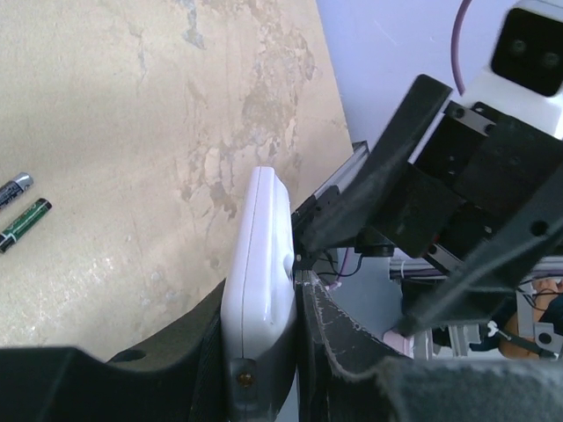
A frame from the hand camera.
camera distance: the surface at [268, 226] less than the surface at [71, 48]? Yes.
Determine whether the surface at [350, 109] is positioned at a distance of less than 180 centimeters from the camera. Yes.
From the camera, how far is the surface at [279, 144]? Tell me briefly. The range from the camera to the surface at [279, 144] is 53.1 centimeters.
